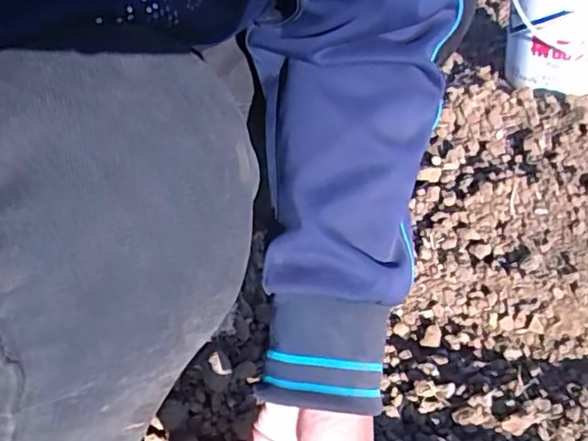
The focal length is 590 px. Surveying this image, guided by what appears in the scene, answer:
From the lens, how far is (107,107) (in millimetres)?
166

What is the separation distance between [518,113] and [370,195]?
578 millimetres

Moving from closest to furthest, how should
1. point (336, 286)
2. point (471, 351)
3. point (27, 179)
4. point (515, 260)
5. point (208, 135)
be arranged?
point (27, 179)
point (208, 135)
point (336, 286)
point (471, 351)
point (515, 260)

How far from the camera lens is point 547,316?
1.892ft

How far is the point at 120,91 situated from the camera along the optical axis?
16.9cm

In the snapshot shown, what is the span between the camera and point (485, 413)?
0.482 m

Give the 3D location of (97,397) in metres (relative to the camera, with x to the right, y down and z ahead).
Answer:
(-0.064, 0.058, 0.195)

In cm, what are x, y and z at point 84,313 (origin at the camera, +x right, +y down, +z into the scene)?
(-5.9, 2.6, 17.0)

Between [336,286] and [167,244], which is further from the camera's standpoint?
[336,286]

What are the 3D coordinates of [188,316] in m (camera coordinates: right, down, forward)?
(-0.033, 0.030, 0.189)

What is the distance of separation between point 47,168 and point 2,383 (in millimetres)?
70

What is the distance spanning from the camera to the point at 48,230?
16.2 cm

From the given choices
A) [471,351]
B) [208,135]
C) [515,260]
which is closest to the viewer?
[208,135]

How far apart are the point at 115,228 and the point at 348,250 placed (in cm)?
18.2

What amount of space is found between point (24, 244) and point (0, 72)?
0.046 meters

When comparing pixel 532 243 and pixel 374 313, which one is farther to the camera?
pixel 532 243

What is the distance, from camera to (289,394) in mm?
341

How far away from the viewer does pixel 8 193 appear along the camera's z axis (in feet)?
0.531

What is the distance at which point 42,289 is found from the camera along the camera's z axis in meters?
0.165

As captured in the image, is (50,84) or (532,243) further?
(532,243)

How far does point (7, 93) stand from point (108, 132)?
0.027 m

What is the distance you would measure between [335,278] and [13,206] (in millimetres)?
200

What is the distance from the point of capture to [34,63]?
165 millimetres
